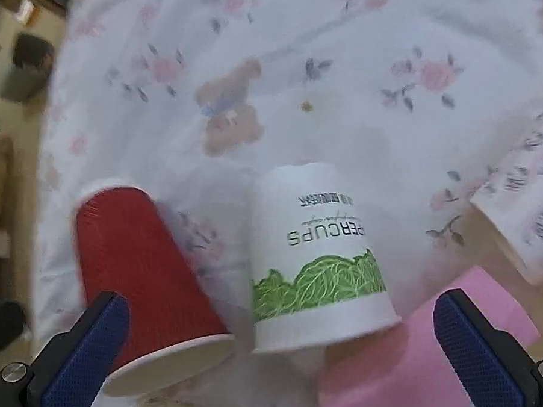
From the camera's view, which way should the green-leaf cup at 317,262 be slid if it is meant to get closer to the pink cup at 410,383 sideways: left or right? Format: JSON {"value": "right"}
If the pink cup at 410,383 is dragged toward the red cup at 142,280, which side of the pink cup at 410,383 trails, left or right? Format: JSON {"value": "right"}
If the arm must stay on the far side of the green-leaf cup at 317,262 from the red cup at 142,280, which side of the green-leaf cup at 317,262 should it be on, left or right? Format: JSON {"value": "right"}
